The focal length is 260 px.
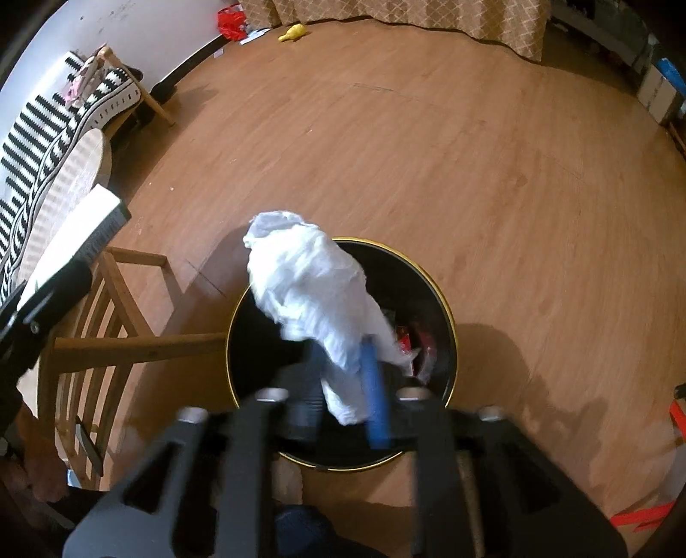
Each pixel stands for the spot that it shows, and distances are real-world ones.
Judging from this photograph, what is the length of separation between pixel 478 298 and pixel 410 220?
0.216 metres

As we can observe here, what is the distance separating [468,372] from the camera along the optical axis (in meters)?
0.437

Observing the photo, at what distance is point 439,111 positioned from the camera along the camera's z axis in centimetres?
62.1

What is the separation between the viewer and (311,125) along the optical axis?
69.1 centimetres

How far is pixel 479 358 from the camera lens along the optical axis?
440mm

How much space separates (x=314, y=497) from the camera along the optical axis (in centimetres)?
41.8

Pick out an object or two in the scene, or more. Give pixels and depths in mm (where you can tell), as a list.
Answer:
- crumpled white tissue (313, 292): 99 mm
- striped sofa (52, 125)
- wooden chair (107, 344)

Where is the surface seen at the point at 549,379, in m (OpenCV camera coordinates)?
(0.418, 0.199, 0.391)

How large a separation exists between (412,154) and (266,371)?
579 millimetres

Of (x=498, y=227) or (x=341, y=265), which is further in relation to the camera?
(x=498, y=227)

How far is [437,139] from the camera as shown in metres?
0.592

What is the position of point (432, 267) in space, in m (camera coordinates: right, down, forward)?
(0.175, -0.029, 0.505)

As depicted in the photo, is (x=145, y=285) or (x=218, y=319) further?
(x=145, y=285)

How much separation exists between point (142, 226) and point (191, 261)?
0.379 meters

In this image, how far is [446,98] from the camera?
634mm

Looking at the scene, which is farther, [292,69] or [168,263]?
[292,69]

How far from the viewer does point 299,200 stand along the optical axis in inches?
24.13

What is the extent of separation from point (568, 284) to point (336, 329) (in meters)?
0.596
